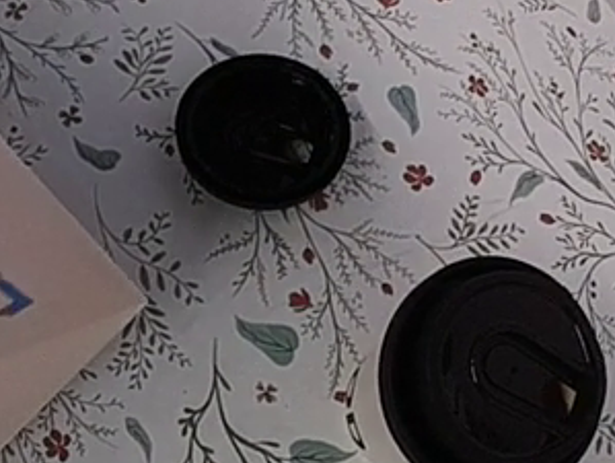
**Question:** If I'm looking through this camera, how far away is pixel [179, 328]? (in m)
**Answer:** 0.333 metres

**Question:** Looking at this photo, would you say pixel [498, 21] is nearer to the camera than pixel [256, 268]?
**Answer:** nope

**Question:** What distance is there between pixel [179, 328] and pixel [256, 268]? (in m)
**Answer:** 0.049 metres

